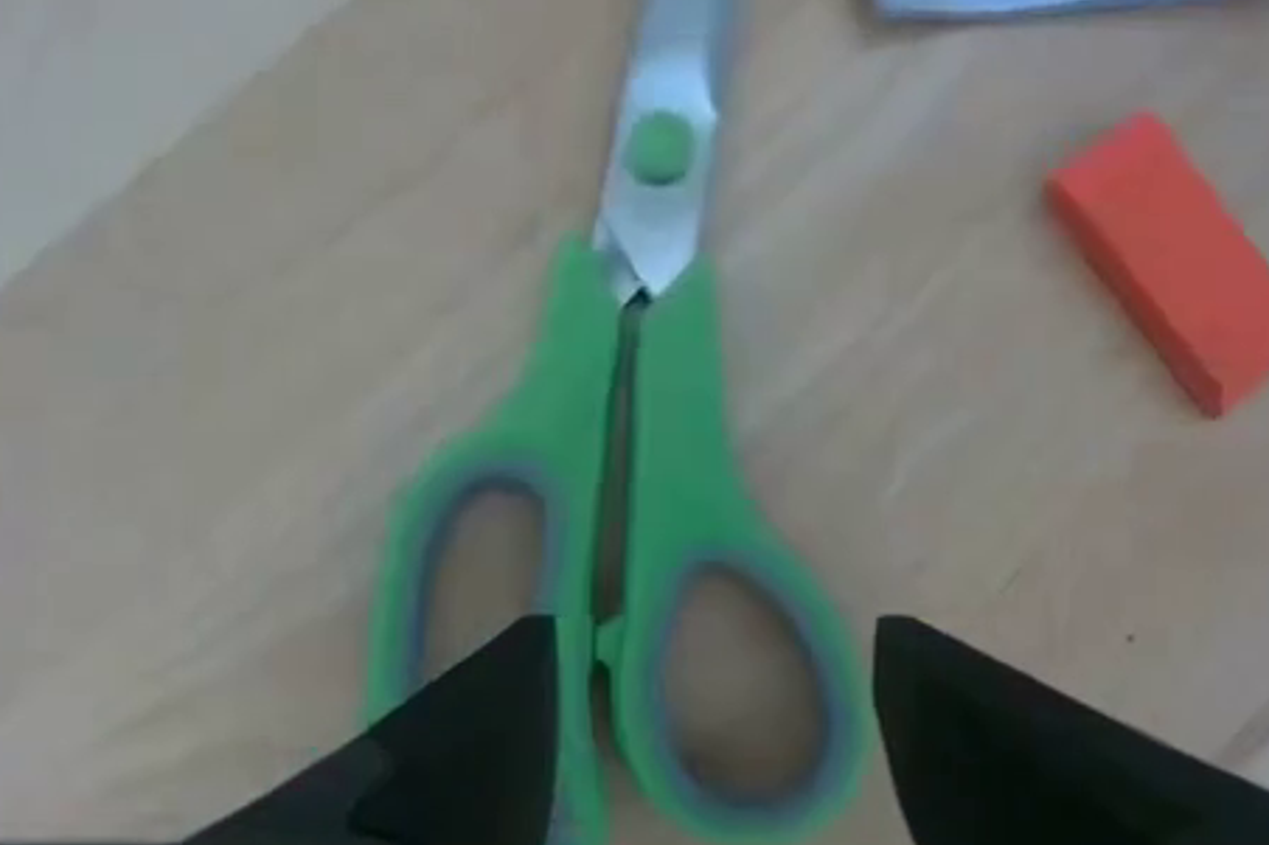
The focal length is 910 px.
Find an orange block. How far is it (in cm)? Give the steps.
Position in the image: (1172, 262)
Opposite edges: (1090, 145), (1265, 379)
Apparent size = √((1265 - 1090)² + (379 - 145)²) = 292 px
Physical size ≈ 4.8 cm
Depth = focal length × physical size / apparent size = 910 × 4.8 / 292 = 15.0 cm
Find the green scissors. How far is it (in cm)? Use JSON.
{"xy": [680, 473], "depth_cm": 13.4}
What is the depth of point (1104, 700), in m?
0.151
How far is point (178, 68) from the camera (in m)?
0.138
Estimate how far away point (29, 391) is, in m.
0.135
